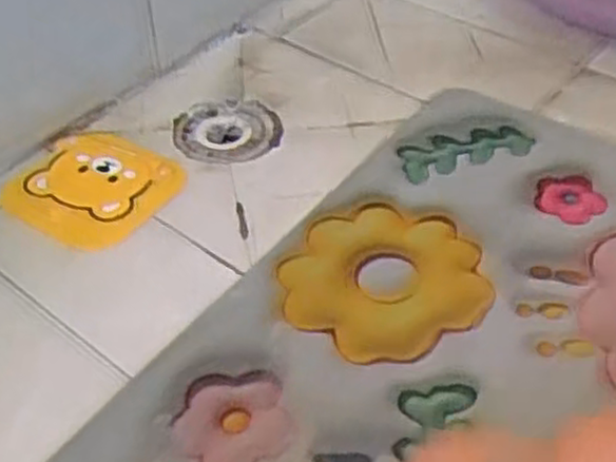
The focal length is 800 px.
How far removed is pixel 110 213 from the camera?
684 mm

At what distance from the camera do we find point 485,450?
43.6 centimetres

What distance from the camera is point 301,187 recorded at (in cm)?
72.4

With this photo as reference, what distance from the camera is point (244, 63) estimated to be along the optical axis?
864 millimetres

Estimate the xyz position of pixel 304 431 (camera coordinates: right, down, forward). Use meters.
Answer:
(-0.003, 0.136, 0.542)

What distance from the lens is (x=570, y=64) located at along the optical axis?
86.2 cm

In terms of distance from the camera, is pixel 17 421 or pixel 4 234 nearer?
pixel 17 421

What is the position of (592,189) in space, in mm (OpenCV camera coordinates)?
(251, -37, 721)

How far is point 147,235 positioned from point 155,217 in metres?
0.02

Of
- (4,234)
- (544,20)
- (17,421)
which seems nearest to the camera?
(17,421)

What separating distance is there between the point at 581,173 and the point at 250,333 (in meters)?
0.35

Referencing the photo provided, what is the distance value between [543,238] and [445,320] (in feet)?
0.41

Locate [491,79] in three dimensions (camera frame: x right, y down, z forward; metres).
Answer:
(0.189, -0.157, 0.839)

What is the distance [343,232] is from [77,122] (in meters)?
0.29

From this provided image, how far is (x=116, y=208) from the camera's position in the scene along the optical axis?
0.69 meters

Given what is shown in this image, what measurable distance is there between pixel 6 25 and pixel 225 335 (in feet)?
1.16

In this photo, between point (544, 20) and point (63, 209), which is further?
point (544, 20)

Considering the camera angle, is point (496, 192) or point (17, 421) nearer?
point (17, 421)

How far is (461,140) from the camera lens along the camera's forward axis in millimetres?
767

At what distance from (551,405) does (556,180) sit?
243 mm

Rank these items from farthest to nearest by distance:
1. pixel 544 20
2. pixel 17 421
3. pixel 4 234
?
pixel 544 20 → pixel 4 234 → pixel 17 421

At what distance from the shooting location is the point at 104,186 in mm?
706

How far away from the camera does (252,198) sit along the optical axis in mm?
702
